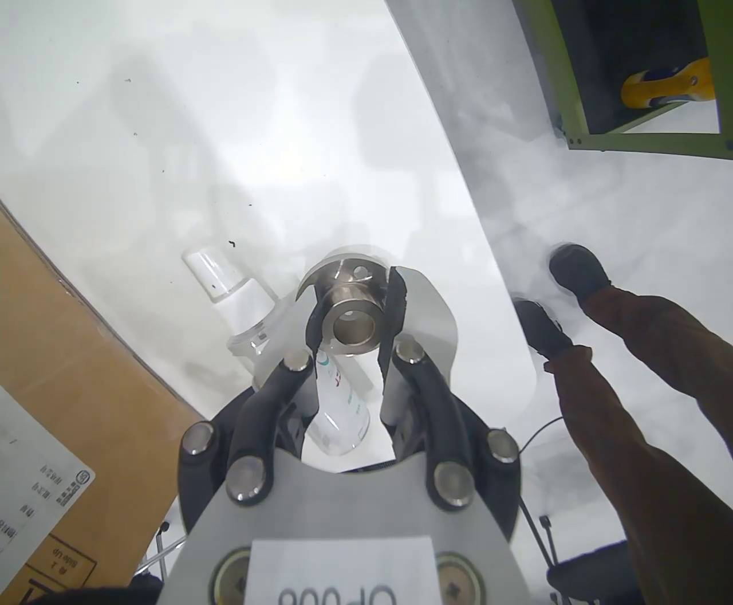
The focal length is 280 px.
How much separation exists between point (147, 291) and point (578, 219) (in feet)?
3.03

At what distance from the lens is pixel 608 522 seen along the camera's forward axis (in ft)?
3.81

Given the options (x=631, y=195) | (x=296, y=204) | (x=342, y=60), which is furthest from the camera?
(x=631, y=195)

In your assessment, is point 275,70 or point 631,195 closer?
point 275,70

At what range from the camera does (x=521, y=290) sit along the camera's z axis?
800 mm

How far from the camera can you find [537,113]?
618 millimetres

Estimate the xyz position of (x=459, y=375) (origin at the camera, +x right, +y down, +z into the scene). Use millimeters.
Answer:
(63, 54, 171)

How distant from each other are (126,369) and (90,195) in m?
0.12

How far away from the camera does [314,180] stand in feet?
0.42

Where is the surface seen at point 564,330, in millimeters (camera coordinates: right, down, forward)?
(647, 133, 838)

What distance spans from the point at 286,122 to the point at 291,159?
0.01 m

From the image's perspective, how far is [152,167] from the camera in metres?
0.13

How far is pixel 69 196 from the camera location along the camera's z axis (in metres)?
0.14

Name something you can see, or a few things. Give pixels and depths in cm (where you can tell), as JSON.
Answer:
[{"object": "small spray bottle", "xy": [244, 302], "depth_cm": 14.2}, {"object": "short metal fitting", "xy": [344, 287]}]

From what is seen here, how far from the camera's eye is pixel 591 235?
0.72 meters

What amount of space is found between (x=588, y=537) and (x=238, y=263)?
6.717 ft

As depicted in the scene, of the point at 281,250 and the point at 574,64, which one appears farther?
the point at 574,64

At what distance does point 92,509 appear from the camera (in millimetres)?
137
